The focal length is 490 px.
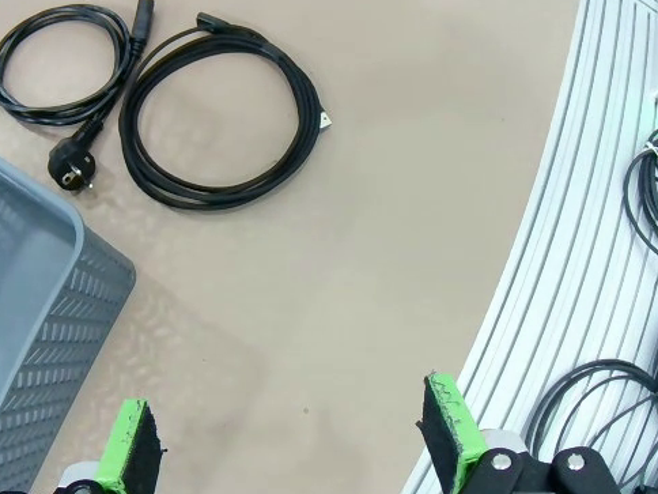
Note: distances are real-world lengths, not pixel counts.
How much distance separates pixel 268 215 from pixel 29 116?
0.241 metres

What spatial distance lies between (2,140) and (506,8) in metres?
0.515

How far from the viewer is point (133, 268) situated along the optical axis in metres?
0.362

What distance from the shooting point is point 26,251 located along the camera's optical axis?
0.361m

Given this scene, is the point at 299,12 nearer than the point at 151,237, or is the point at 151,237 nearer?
the point at 151,237

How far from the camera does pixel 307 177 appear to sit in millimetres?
393

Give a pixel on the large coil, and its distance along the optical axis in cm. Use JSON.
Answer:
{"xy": [223, 116], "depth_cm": 39.9}

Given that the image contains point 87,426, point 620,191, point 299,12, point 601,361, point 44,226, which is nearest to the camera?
point 87,426

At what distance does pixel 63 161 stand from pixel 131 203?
67mm

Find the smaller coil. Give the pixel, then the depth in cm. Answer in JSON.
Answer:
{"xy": [60, 63], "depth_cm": 40.0}

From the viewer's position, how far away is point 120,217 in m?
0.375

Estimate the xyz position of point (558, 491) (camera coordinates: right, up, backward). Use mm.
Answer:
(50, -52, -89)

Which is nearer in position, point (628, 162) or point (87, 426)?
point (87, 426)

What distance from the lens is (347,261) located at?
38.2 centimetres

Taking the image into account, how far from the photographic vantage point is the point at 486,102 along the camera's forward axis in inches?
16.54

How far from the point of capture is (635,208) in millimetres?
581

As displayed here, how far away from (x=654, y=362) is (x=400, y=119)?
0.475m

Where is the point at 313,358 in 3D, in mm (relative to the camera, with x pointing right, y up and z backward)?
(-11, -85, -365)

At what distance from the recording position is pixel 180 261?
37.2 centimetres
